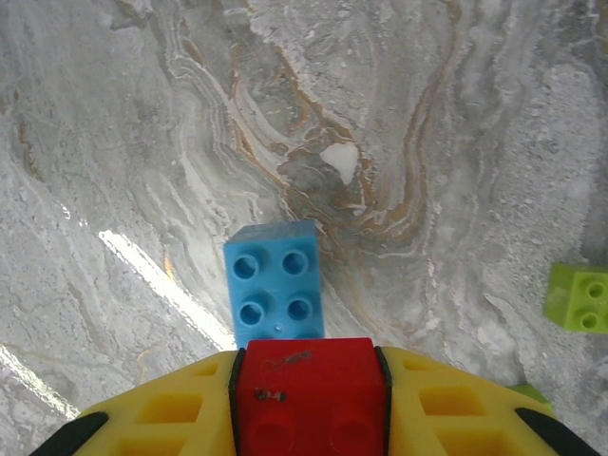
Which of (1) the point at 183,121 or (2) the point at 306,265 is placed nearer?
(2) the point at 306,265

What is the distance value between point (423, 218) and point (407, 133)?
0.046 meters

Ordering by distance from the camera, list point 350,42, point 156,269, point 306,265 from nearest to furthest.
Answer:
1. point 306,265
2. point 350,42
3. point 156,269

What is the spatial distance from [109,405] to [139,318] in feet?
0.521

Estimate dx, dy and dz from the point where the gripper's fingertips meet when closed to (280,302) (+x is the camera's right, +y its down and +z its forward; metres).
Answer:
(-0.009, -0.010, 0.033)

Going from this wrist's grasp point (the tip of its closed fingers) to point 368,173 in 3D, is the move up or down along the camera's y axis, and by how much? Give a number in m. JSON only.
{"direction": "up", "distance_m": 0.065}

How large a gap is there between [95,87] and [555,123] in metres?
0.240

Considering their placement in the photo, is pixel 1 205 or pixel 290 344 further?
pixel 1 205

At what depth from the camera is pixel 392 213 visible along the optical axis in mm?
200

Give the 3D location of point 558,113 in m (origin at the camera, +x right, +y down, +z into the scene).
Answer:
(0.131, -0.059, 0.190)

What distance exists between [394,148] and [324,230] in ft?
0.186

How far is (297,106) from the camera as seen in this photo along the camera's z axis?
0.629 ft

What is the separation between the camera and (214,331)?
0.695ft

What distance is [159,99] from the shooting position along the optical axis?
192 mm

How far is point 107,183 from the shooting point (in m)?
0.200

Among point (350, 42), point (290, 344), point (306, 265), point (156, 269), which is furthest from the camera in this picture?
point (156, 269)

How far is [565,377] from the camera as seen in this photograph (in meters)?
0.213

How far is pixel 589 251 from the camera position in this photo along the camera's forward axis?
0.201 metres

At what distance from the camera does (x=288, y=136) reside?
0.194 m

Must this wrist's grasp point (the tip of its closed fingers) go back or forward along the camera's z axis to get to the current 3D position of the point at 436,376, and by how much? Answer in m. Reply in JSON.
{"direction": "back", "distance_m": 0.019}

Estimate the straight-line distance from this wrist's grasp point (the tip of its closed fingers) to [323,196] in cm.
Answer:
11.8

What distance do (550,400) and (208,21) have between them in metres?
0.283

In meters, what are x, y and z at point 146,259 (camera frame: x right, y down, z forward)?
(-0.088, 0.018, 0.206)

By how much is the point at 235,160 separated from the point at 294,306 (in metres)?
0.100

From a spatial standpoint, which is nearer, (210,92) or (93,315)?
(210,92)

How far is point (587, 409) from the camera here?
0.216 metres

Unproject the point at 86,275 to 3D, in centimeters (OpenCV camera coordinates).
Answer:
(-12.3, 2.7, 20.8)
